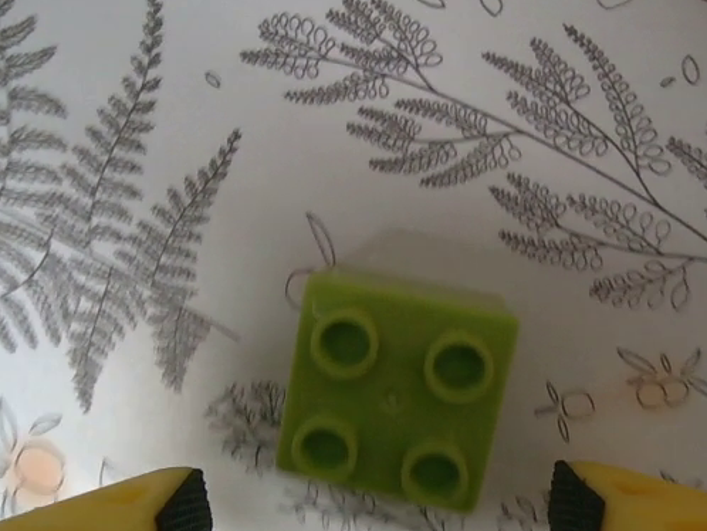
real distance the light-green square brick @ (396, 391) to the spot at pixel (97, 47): 8.0 cm
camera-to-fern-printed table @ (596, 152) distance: 9.2 cm
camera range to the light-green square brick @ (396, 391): 8.0 cm
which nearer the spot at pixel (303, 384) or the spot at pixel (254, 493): The spot at pixel (303, 384)
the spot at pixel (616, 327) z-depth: 9.4 cm
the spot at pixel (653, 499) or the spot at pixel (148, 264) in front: The spot at pixel (653, 499)
